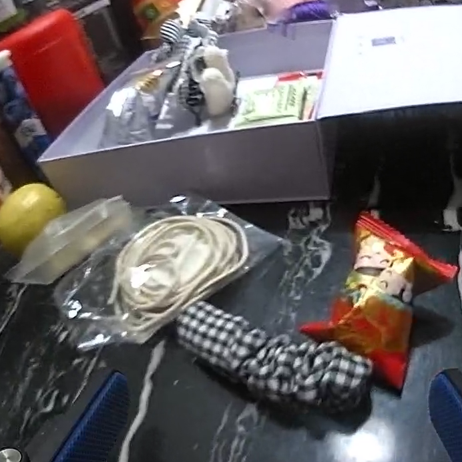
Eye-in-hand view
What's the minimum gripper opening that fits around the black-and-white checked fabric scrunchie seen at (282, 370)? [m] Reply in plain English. Measured across, the black-and-white checked fabric scrunchie seen at (282, 370) comes to 0.027 m.
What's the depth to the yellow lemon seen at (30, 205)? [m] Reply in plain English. The camera is separated from the yellow lemon seen at (30, 205) by 0.257 m.
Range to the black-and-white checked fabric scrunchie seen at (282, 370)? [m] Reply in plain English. The depth of the black-and-white checked fabric scrunchie seen at (282, 370) is 0.156 m.
